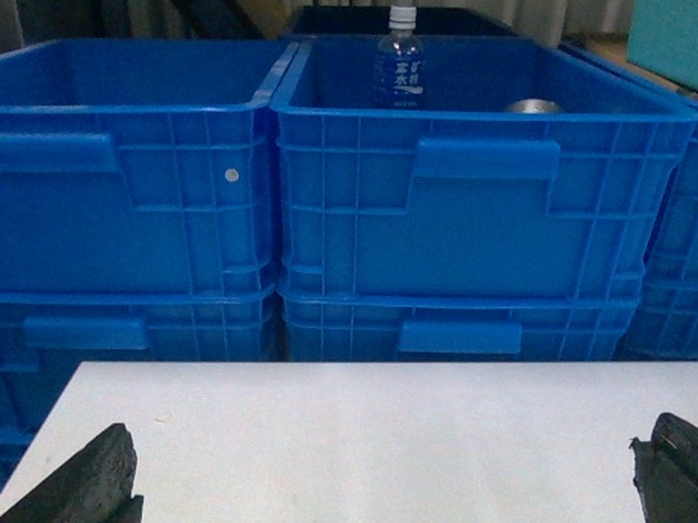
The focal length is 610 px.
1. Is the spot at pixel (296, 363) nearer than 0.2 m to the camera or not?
nope
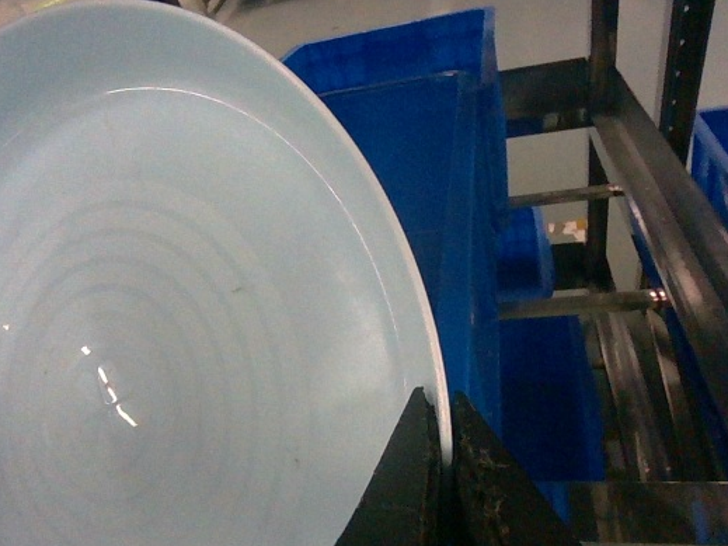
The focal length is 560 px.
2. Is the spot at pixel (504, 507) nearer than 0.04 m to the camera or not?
nope
